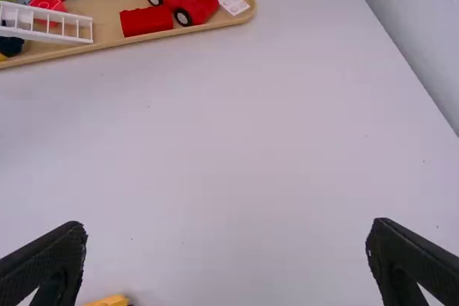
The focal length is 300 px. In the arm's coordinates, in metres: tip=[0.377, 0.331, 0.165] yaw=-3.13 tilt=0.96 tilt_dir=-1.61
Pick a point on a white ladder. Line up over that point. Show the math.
White ladder: at (20, 17)
Spot straight below the gripper: (213, 272)
Error right in the picture ≈ -0.232 m
Error up in the picture ≈ 0.263 m
Picture right, in the arm's axes = (cos(yaw), sin(yaw)) = (cos(-3.13), sin(-3.13)) = (-1.000, -0.012)
Picture up, in the arm's axes = (-sin(yaw), cos(yaw)) = (0.012, -1.000)
Move = error right · picture right + error up · picture up = -0.232 · (-1.000, -0.012) + 0.263 · (0.012, -1.000) = (0.235, -0.260) m
Target = tip + move = (0.377, 0.331) + (0.235, -0.260) = (0.612, 0.071) m
Length of the move = √(0.235² + (-0.260)²) = 0.350 m
Lined up before moving (within 0.02 m)? 0.350 ≥ 0.02, so no
